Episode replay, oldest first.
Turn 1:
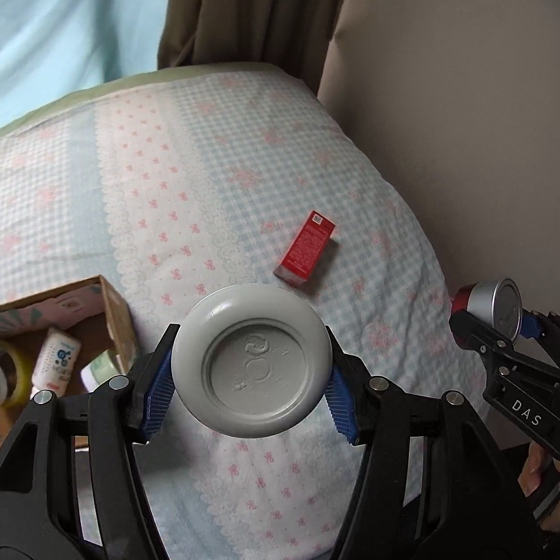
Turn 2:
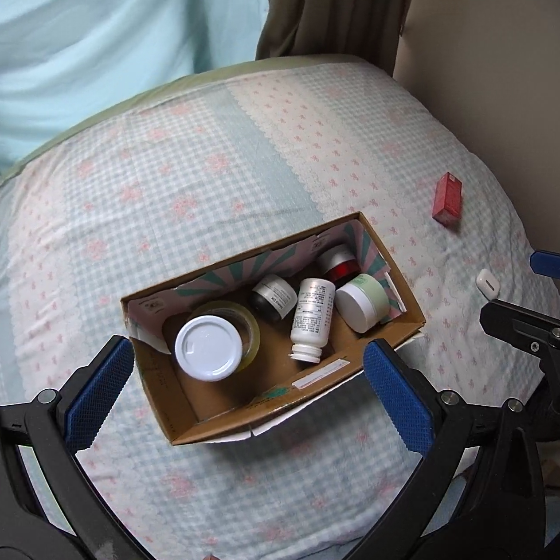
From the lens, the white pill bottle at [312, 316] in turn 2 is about 323 mm away.
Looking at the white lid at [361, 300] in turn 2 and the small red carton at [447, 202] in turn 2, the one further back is the small red carton.
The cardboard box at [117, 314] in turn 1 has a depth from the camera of 259 mm.
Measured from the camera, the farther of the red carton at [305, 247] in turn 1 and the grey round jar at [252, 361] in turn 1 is the red carton.
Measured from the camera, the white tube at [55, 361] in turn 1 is 251 mm away.
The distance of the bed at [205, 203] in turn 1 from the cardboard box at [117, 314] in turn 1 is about 221 mm.
